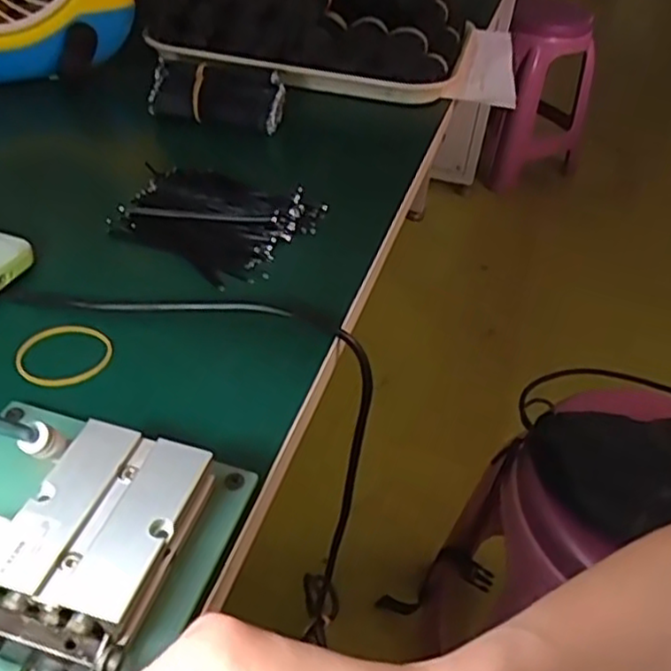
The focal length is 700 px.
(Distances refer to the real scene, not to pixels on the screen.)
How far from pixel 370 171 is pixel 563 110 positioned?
5.726 ft

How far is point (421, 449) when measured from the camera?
1464 mm

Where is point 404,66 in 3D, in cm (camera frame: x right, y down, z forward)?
(6.0, -23.6, 61.6)

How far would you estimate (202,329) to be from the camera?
36.3 centimetres

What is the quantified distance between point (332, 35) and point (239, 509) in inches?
18.17

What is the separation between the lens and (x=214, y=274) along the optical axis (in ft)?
1.36

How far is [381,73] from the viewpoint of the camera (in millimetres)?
612

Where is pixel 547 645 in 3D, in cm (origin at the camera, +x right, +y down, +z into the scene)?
(7.1, 10.4, 23.5)

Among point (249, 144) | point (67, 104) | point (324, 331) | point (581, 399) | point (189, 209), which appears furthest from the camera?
point (581, 399)

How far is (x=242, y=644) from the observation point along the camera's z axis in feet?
0.68

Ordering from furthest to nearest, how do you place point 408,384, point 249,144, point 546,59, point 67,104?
point 546,59 > point 408,384 > point 67,104 > point 249,144

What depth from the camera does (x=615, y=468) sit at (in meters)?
0.63

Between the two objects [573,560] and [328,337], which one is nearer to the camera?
[328,337]

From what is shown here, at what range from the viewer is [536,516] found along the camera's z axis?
670 mm

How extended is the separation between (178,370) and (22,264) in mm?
121

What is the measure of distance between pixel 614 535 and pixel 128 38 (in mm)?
619

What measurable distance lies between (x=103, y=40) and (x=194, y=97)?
0.12m

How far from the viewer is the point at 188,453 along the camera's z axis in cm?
27.7

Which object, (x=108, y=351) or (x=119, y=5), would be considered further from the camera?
(x=119, y=5)

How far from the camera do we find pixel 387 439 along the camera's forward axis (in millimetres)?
1455

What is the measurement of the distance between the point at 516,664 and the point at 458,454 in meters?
1.26

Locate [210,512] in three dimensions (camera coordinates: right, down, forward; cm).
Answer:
(-5.0, 7.1, 28.2)

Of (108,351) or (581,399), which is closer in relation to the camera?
(108,351)
